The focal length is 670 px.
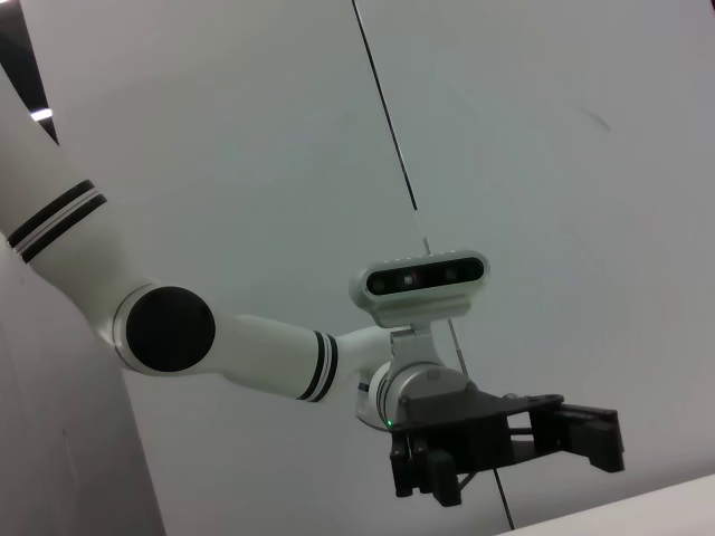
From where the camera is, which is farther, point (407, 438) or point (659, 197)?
point (659, 197)

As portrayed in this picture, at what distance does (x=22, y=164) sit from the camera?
17.32 inches

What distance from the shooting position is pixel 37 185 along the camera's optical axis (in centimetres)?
44.1

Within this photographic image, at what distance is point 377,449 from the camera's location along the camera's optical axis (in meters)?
0.769

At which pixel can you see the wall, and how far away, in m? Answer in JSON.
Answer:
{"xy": [536, 146], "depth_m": 0.777}

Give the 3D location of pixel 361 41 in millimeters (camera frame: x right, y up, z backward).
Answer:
(-4, 264, -786)

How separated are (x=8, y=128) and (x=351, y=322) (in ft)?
1.391

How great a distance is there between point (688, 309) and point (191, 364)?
0.563 m

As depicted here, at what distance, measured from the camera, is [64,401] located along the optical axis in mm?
1144

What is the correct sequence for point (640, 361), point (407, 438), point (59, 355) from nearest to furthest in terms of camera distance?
point (407, 438)
point (640, 361)
point (59, 355)

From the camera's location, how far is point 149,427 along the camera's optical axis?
2.564ft

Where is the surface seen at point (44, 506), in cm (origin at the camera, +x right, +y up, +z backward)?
(-53.5, -39.5, -113.8)

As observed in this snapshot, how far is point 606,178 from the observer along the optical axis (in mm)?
773

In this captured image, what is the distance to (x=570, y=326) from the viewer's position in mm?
770

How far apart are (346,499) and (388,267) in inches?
15.30

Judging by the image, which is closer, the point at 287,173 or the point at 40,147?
the point at 40,147

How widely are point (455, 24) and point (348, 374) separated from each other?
0.446 meters

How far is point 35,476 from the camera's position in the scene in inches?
44.82
